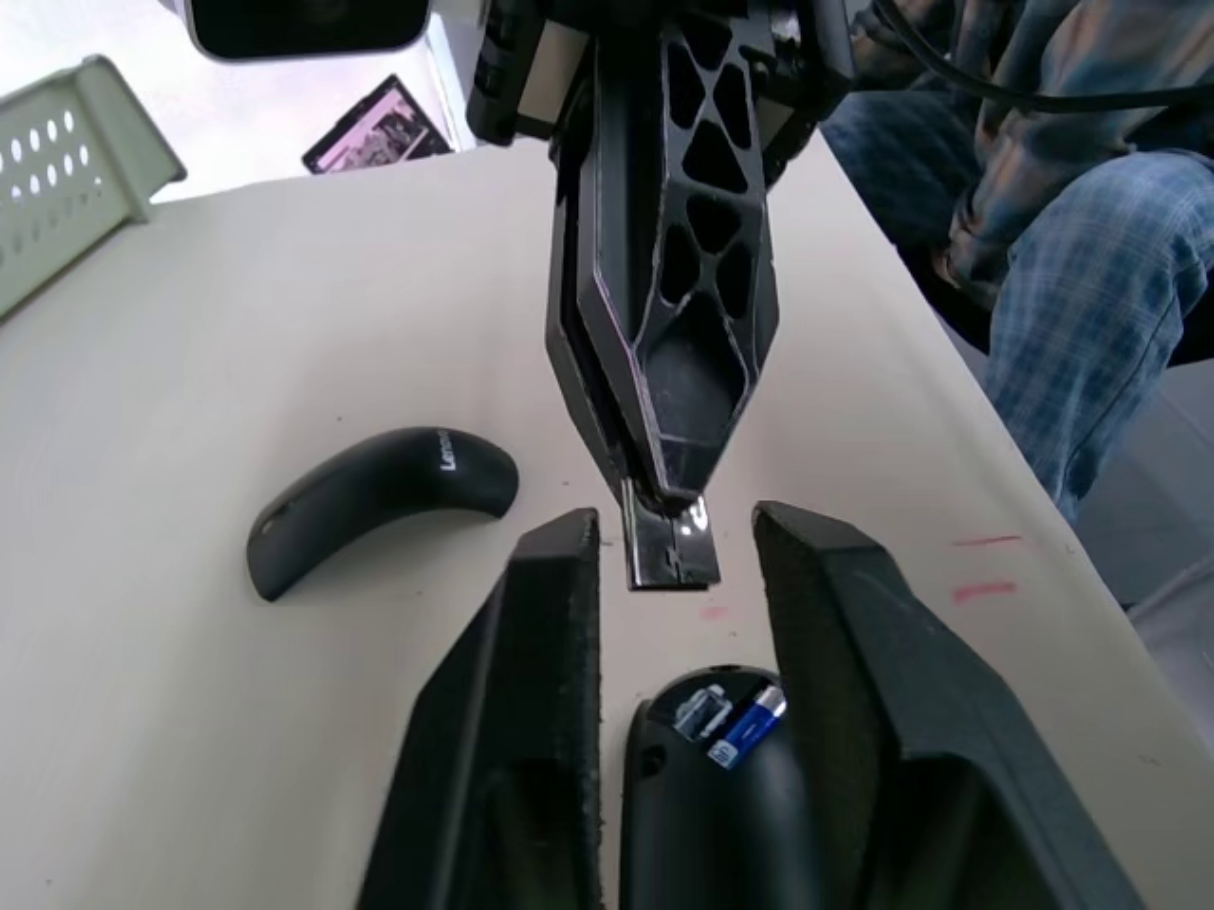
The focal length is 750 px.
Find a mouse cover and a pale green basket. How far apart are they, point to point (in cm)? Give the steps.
Mouse cover: pixel (382, 501), depth ≈ 28.6 cm
Pale green basket: pixel (67, 171), depth ≈ 55.3 cm
Offset in the image plane ≈ 40.1 cm
Depth offset = 55.3 - 28.6 = 26.7 cm
Total distance = √(offset in the image plane² + depth offset²) = √(40.1² + 26.7²) = 48.2 cm
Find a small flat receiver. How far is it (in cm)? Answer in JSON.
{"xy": [668, 552], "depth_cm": 9.6}
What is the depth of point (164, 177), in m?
0.646
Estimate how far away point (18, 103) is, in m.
0.513
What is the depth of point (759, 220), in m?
0.107
